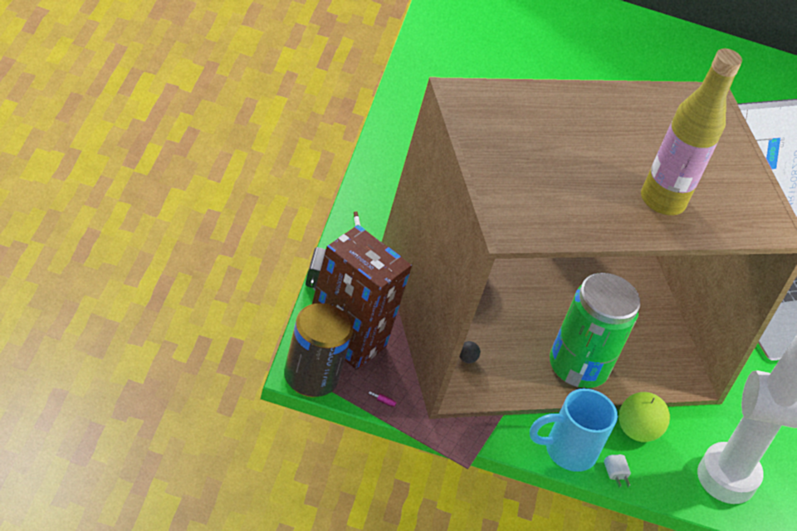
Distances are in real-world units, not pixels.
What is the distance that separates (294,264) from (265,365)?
306 millimetres

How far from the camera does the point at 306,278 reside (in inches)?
84.42

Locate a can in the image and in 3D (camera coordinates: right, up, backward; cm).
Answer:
(318, 349), at (-10.1, -10.6, -194.9)

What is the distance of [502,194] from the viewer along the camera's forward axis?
1.885 metres

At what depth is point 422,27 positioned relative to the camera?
2617 millimetres

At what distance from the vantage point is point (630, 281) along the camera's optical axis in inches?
89.85

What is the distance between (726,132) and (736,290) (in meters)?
0.217

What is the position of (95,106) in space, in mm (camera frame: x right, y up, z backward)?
(-721, 378, -3668)

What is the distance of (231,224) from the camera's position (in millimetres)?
3497

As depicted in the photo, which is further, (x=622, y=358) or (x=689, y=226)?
(x=622, y=358)

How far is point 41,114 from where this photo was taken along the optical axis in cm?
361.3

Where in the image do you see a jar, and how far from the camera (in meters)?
(594, 330), 2.030 meters

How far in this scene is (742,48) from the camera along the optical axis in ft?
9.093

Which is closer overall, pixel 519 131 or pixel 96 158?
pixel 519 131

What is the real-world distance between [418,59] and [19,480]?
1.123 m

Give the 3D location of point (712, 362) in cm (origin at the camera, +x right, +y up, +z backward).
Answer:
(44.2, -13.6, -217.0)

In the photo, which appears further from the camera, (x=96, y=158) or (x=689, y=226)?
(x=96, y=158)

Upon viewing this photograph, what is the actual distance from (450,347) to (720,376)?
43.5 cm

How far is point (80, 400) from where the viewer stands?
3079 millimetres
